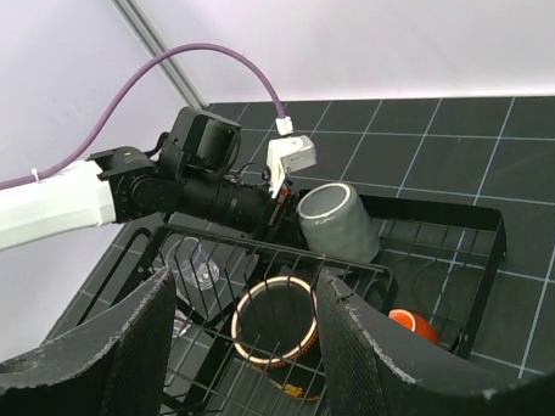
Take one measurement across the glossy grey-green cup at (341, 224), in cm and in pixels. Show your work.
Physical size: about 8.2 cm
Edges: (305, 240), (367, 214)
Apparent size = sqrt((367 - 305)^2 + (240 - 214)^2) = 67 px
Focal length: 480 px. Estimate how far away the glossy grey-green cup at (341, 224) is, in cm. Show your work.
Distance from the camera = focal length * physical size / apparent size = 480 * 8.2 / 67 = 58.7 cm
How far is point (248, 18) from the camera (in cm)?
86.0
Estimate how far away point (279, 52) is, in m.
0.890
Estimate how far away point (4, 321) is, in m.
0.875
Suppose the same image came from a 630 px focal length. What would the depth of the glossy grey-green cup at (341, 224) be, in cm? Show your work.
Distance from the camera = focal length * physical size / apparent size = 630 * 8.2 / 67 = 77.1 cm
